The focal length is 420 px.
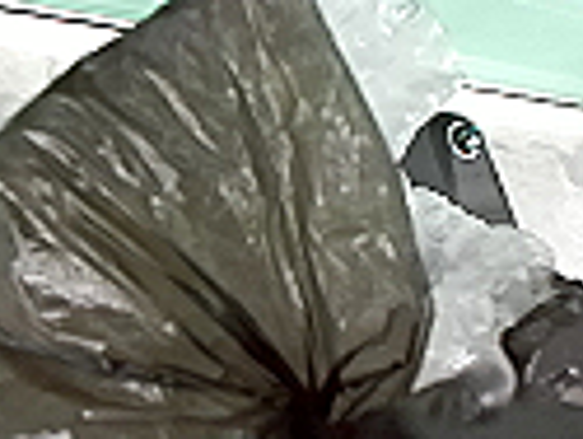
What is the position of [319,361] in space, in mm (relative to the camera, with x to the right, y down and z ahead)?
(8, 43, 130)

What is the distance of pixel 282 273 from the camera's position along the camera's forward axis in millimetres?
131

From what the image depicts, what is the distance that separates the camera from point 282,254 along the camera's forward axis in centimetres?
13.1

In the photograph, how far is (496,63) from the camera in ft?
3.261

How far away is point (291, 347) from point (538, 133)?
1.184 metres

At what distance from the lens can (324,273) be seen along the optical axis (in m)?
0.133

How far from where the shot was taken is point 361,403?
0.127 meters

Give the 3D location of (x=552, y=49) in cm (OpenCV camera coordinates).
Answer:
(56.3, -37.0, 96.8)

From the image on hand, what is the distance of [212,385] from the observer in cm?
12.7

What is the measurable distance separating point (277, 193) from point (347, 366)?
5.7 cm

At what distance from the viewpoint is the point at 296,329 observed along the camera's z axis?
0.424 ft

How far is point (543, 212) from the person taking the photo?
1052 mm

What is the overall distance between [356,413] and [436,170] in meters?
0.505

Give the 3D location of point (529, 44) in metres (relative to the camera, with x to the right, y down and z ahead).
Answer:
(0.504, -0.374, 0.947)

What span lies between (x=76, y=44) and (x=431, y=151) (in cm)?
58.2

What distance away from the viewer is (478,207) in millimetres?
603
